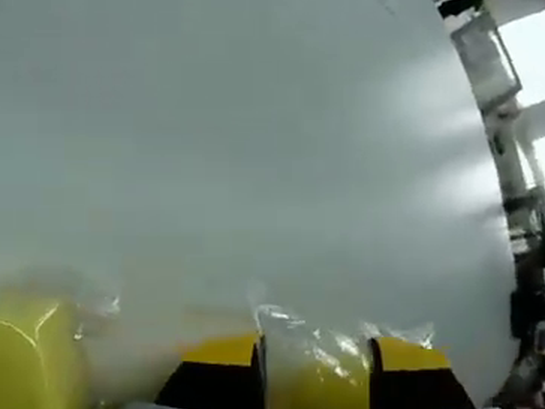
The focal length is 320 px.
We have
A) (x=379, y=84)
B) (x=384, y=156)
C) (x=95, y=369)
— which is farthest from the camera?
(x=379, y=84)

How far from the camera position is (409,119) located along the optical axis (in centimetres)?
29.4

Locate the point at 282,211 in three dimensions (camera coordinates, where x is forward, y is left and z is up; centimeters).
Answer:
(15.4, -0.5, -0.4)

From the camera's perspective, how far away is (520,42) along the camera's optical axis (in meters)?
3.294

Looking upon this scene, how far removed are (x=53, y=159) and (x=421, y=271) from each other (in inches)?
9.96

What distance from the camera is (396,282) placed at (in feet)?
0.676

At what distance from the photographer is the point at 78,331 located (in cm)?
8.4

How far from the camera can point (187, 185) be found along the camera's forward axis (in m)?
0.126

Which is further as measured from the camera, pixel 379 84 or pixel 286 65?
pixel 379 84

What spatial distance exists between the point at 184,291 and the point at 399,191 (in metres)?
0.188

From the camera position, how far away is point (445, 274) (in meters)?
0.266

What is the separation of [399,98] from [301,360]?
262 millimetres

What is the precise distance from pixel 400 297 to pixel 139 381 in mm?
178

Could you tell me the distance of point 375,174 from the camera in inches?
8.67

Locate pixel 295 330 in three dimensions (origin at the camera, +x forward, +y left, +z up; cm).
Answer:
(14.2, -1.0, -5.9)

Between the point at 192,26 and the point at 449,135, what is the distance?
37.9cm

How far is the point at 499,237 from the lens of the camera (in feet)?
1.559

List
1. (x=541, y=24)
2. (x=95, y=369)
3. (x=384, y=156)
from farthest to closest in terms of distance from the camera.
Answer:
(x=541, y=24) > (x=384, y=156) > (x=95, y=369)

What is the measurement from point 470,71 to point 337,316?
52.33 inches

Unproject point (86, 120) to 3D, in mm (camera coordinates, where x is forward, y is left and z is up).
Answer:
(101, 71, 30)

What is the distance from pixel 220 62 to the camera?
0.492 ft

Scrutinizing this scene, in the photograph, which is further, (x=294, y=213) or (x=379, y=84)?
(x=379, y=84)

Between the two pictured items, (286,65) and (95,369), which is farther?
(286,65)
